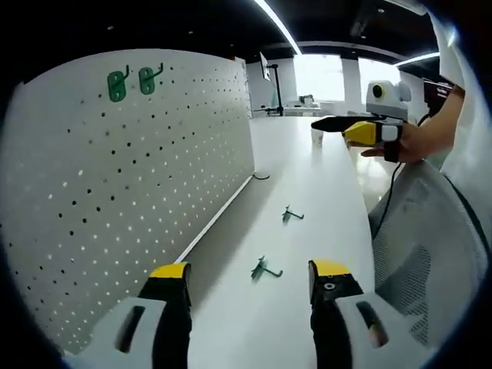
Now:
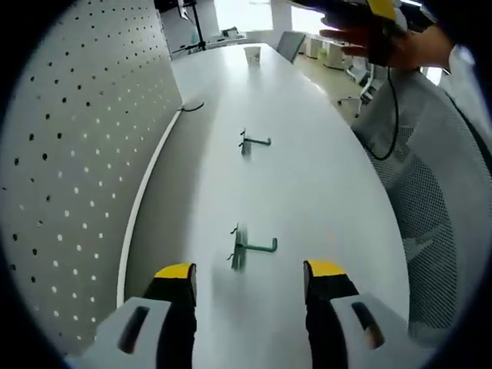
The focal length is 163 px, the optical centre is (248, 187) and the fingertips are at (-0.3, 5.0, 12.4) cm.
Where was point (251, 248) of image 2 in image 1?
[267, 270]
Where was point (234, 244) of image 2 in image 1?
[257, 264]
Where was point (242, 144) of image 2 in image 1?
[284, 214]
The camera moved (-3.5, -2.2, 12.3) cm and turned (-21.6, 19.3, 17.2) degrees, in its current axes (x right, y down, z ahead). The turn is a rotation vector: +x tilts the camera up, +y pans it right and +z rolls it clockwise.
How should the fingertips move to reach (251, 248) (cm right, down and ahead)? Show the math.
Same point in image 1: (267, 270)
Lens distortion: too large to triangulate
Estimated depth ~ 14.8 cm
Right of the camera ~ 0.3 cm
Down from the camera ~ 5.8 cm
Offset = (right, down, depth) - fingertips = (0.3, 5.8, 14.8) - (-0.3, 5.0, 12.4) = (0.6, 0.8, 2.4) cm
Is that point where the fingertips would close? no
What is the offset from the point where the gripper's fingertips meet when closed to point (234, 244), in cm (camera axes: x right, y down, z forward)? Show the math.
Same point in image 1: (257, 264)
Lens distortion: too large to triangulate
Estimated depth ~ 13.6 cm
Right of the camera = (x - centre x) * depth / focal length = (234 - 248) * 13.6 / 163 = -1.2 cm
Down from the camera = (y - centre y) * depth / focal length = (244 - 187) * 13.6 / 163 = 4.8 cm
Offset = (right, down, depth) - fingertips = (-1.2, 4.8, 13.6) - (-0.3, 5.0, 12.4) = (-0.9, -0.2, 1.2) cm
Is that point where the fingertips would close? maybe
